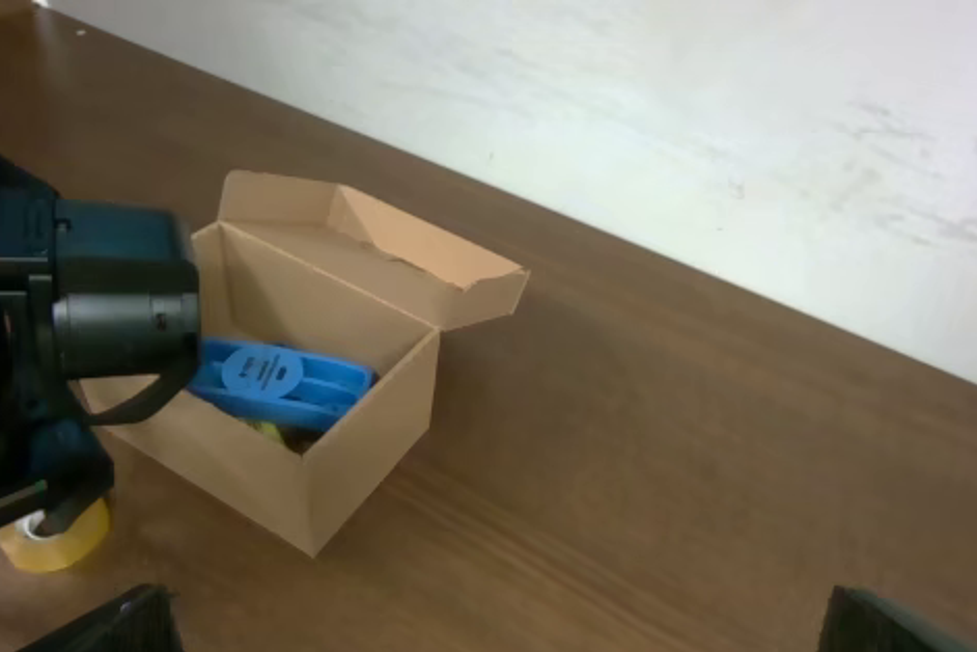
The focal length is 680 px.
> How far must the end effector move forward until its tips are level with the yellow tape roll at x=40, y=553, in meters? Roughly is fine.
0.23 meters
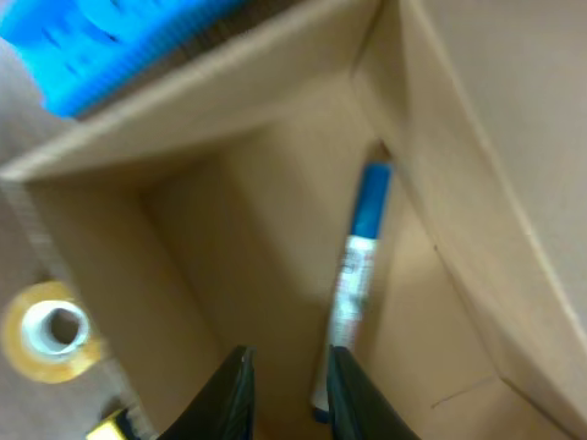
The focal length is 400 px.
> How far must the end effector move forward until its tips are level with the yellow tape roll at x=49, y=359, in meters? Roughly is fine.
0.09 meters
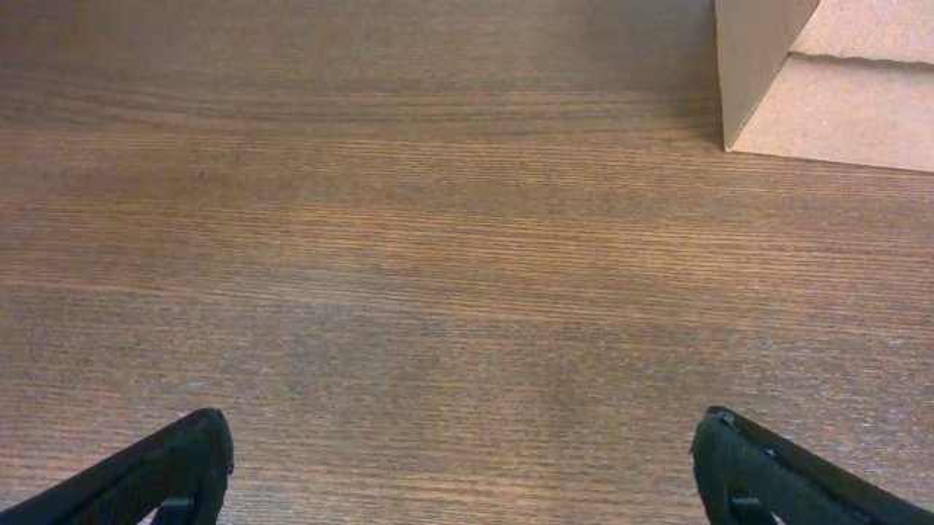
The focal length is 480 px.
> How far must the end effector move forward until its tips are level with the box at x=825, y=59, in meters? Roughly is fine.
0.12 meters
